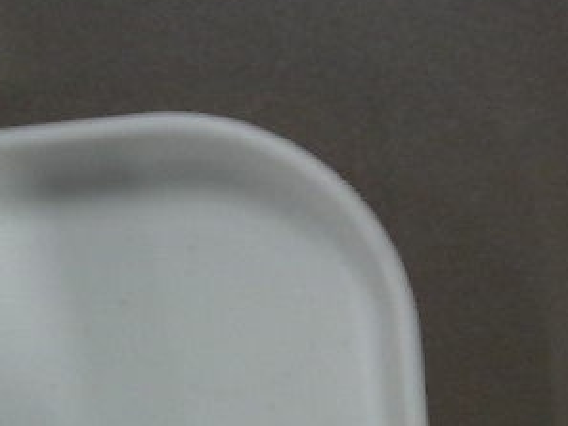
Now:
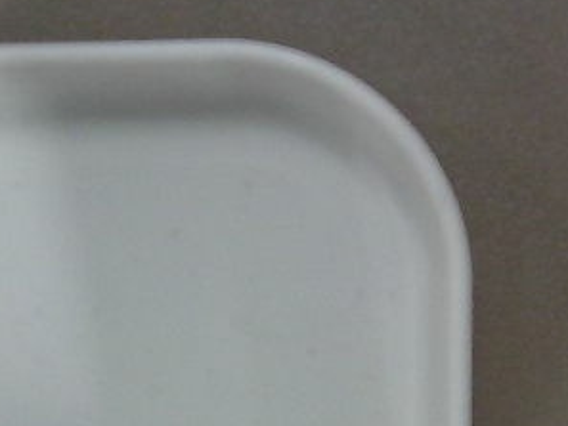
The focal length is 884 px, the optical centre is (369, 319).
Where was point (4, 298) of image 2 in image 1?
[39, 355]
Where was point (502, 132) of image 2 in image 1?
[529, 182]
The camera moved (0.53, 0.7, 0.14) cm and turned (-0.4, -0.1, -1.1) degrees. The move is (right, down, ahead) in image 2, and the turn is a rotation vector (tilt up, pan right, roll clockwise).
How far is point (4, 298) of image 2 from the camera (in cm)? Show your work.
In image 1: (39, 355)
Lens distortion: small
Without the rotation = (39, 355) rotated by (0.4, 0.1, 1.1) degrees = (40, 342)
Shift in y = 342 − 298 = 44 px
Pixels from centre = 342 − 319 = 23 px
Depth = (focal length × move down − pixels from centre × move ahead) ÷ shift = (884 × 0.7 − 23 × 0.14) ÷ 44 = (618.8 − 3.22) ÷ 44 = 615.58 ÷ 44 = 14.0 cm
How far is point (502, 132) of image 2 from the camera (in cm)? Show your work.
In image 1: (529, 182)
Lens distortion: small
Without the rotation = (529, 182) rotated by (0.4, 0.1, 1.1) degrees = (533, 179)
Shift in y = 179 − 132 = 47 px
Pixels from centre = 179 − 319 = -140 px
Depth = (focal length × move down − pixels from centre × move ahead) ÷ shift = (884 × 0.7 − (-140) × 0.14) ÷ 47 = (618.8 − (-19.6)) ÷ 47 = 638.4 ÷ 47 = 13.6 cm
